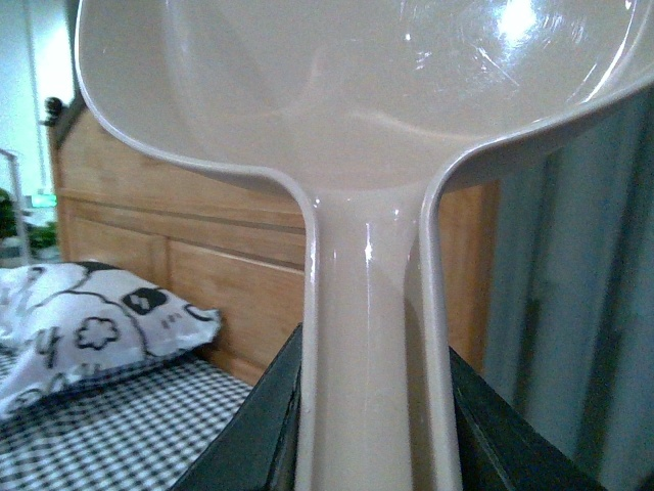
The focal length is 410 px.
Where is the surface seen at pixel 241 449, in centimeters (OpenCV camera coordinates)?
(-1.3, 3.1, 6.4)

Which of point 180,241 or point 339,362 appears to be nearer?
point 339,362

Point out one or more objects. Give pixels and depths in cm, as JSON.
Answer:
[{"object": "pale pink dustpan", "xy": [357, 92], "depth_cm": 17.6}, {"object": "patterned pillow", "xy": [83, 327], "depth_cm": 70.8}]

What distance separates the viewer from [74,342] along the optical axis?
68.8cm

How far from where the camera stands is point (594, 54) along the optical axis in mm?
150

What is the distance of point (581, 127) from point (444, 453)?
80 mm

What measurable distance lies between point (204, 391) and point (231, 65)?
2.191 ft

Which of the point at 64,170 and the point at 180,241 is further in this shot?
the point at 64,170

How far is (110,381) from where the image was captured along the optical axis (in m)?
0.730

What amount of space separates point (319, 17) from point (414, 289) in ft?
0.501

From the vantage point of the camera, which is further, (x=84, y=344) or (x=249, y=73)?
(x=84, y=344)

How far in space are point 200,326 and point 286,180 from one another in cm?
78.8

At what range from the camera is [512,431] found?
7.0 cm

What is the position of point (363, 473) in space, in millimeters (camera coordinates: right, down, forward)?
(7, 42, 76)

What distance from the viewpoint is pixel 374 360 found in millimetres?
85

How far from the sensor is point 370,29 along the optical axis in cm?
17.8

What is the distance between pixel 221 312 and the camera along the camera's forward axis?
80.9cm

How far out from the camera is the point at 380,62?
17.4 centimetres
